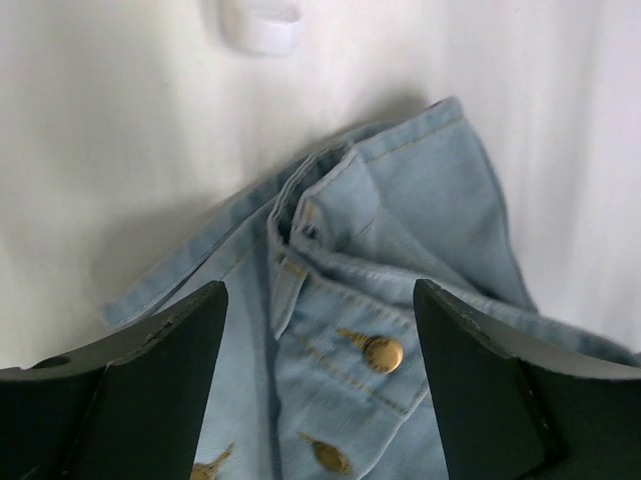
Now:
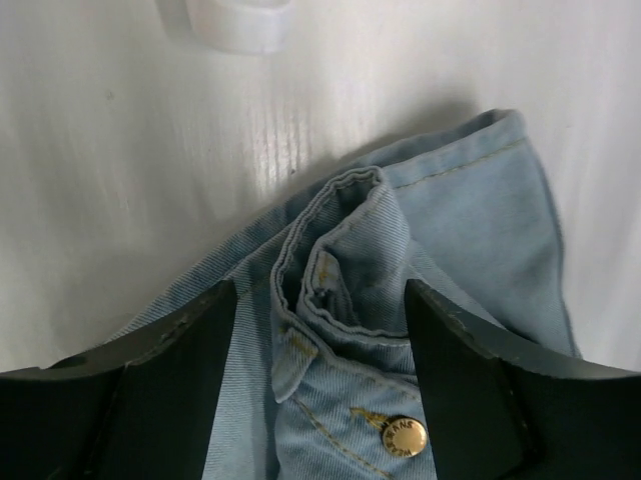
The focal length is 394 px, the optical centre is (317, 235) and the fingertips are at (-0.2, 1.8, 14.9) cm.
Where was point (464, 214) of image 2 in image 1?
[421, 184]
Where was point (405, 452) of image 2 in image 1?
[384, 368]
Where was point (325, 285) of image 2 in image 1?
[311, 222]
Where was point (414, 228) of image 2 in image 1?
[382, 196]
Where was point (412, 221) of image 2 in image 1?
[380, 188]
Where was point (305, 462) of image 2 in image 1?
[302, 390]
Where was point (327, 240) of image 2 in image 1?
[311, 191]
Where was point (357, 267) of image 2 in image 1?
[337, 220]
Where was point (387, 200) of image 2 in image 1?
[357, 162]
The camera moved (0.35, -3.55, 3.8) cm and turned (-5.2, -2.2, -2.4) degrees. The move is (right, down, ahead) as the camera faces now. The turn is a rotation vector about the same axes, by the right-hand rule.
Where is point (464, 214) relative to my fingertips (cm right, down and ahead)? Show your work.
Match in image 1: (421, 184)
Lens distortion: small
Corrected for the turn = (421, 184) rotated by (5.2, 2.2, 2.4) degrees = (442, 151)
Parallax in y = 151 - 214 = -63 px
Pixels from centre = 151 - 235 = -84 px
Depth = (focal length * move down - pixels from centre * move ahead) / parallax = (394 * (-3.55) - (-84) * 3.8) / (-63) = (-1398.7 - (-319.2)) / (-63) = -1079.5 / (-63) = 17.1 cm
Right of the camera = (x - centre x) * depth / focal length = (464 - 317) * 17.1 / 394 = 6.4 cm
Down from the camera = (y - centre y) * depth / focal length = (214 - 235) * 17.1 / 394 = -0.9 cm
From the fingertips = (right, down, depth) - fingertips = (6.4, -0.9, 17.1) - (-0.2, 1.8, 14.9) = (6.6, -2.7, 2.2) cm
Would the fingertips close on that exact spot? no
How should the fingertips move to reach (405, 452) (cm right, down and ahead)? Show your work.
Match in image 1: (384, 368)
Lens distortion: small
Corrected for the turn = (384, 368) rotated by (5.2, 2.2, 2.4) degrees = (393, 333)
Parallax in y = 333 - 452 = -119 px
Pixels from centre = 333 - 235 = 98 px
Depth = (focal length * move down - pixels from centre * move ahead) / parallax = (394 * (-3.55) - 98 * 3.8) / (-119) = (-1398.7 - 372.4) / (-119) = -1771.1 / (-119) = 14.9 cm
Right of the camera: about 3.4 cm
Down from the camera: about 8.4 cm
From the fingertips = (right, down, depth) - fingertips = (3.4, 8.4, 14.9) - (-0.2, 1.8, 14.9) = (3.6, 6.6, 0.0) cm
Would the fingertips close on that exact spot? no
